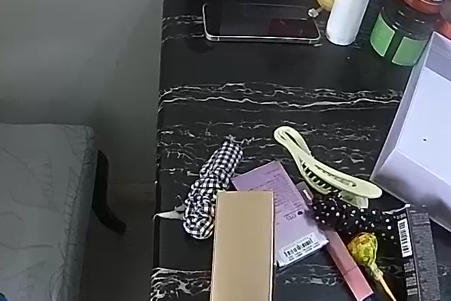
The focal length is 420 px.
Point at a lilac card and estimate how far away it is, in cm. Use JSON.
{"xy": [299, 237], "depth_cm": 33.6}
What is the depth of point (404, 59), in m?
0.452
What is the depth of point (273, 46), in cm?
47.8
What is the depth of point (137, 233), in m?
1.150
